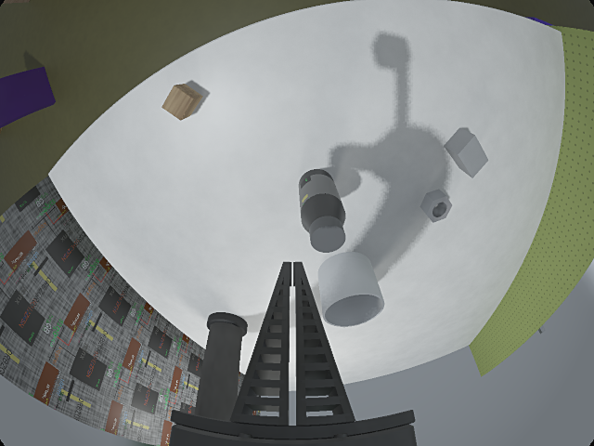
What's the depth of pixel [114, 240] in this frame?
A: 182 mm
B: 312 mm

B: 312 mm

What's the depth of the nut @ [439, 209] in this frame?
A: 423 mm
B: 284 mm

B: 284 mm

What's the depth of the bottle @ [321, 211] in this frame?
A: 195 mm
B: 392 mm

A: 195 mm

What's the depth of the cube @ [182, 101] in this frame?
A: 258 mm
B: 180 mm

B: 180 mm

